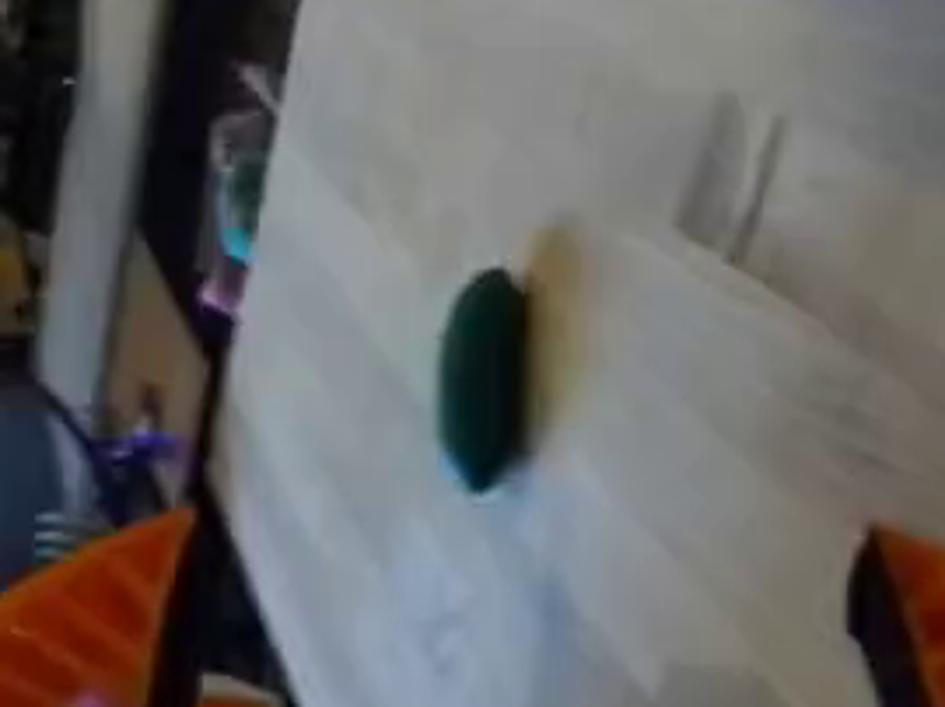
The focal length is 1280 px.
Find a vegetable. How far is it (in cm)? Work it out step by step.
Position in the image: (484, 379)
Edge pixels: (483, 271), (483, 488)
Apparent span = 488 - 271 = 217 px
Actual span ≈ 8.9 cm
Depth = focal length * actual span / apparent span = 1280 * 8.9 / 217 = 52.5 cm
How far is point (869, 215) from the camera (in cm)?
34.5
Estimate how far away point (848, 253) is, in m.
0.351
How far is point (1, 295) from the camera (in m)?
5.480
